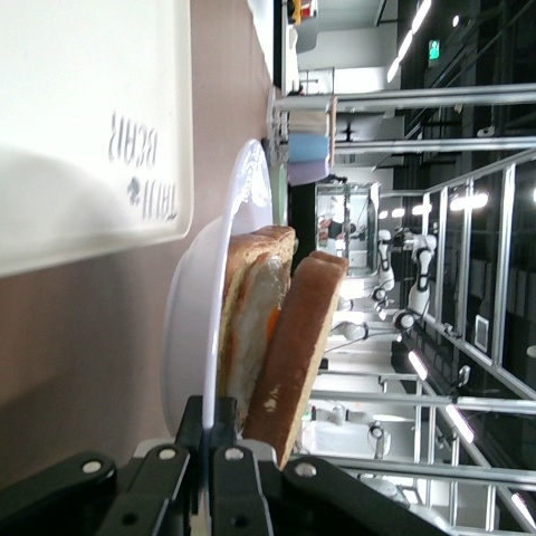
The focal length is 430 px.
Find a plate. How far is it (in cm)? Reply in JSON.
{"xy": [193, 309], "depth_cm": 16.2}
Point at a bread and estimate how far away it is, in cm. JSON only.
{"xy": [290, 367], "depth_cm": 18.0}
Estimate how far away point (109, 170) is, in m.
0.27
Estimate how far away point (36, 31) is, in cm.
19.3
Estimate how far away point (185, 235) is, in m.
0.39
